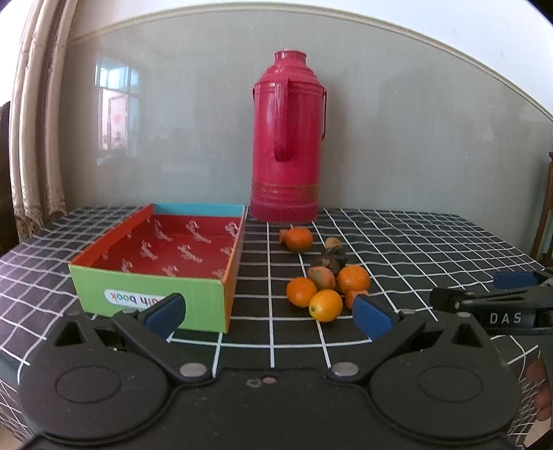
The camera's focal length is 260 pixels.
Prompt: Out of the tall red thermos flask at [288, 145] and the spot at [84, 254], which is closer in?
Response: spot at [84, 254]

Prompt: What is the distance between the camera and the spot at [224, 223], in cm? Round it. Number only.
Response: 43

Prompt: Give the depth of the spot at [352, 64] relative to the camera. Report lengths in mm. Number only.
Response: 539

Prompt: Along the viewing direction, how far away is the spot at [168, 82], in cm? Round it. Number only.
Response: 54

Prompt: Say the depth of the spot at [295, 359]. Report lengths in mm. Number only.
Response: 200

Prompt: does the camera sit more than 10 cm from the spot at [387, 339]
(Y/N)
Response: N.

